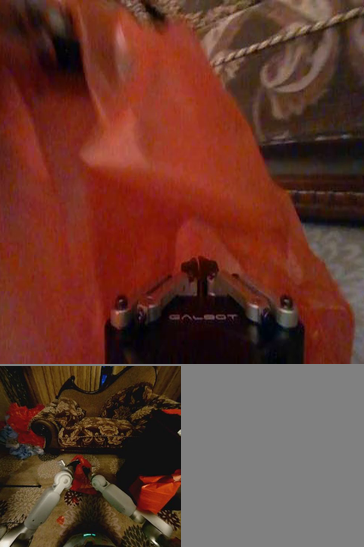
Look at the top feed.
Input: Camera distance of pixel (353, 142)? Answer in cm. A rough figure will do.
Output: about 47cm
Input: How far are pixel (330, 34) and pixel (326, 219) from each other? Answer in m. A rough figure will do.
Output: about 0.44m
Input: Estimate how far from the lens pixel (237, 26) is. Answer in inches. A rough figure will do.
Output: about 21in
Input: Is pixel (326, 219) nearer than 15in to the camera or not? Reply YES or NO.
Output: NO
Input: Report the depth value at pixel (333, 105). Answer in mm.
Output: about 458mm
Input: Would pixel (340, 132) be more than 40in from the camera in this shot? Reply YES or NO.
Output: NO
